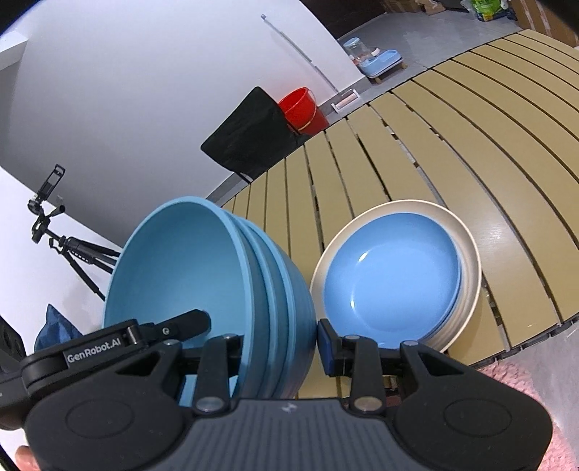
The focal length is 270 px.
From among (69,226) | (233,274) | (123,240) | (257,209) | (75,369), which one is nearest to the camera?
(75,369)

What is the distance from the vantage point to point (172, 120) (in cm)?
164.1

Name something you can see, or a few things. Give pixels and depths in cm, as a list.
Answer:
- red bucket (302, 109): 141.0 cm
- tripod (69, 246): 67.7 cm
- blue plate (391, 279): 27.2 cm

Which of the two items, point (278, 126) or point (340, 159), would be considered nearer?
point (340, 159)

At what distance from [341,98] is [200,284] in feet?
5.984

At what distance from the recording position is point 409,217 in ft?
0.842

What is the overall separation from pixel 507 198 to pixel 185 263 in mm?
326

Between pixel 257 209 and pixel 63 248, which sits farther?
pixel 63 248

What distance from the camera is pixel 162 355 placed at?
7.9cm

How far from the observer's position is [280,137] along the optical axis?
3.492 feet

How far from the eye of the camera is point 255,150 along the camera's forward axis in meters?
1.060

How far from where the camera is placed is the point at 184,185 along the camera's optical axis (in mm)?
2137

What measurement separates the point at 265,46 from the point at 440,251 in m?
1.734

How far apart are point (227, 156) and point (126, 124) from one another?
52.04 inches

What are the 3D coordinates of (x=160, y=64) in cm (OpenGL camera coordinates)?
(-88.3, 133.4, -127.6)

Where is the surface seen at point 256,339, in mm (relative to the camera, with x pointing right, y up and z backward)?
(-13, -29, -97)

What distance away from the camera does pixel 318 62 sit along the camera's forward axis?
1.374 meters

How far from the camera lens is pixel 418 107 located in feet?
1.249
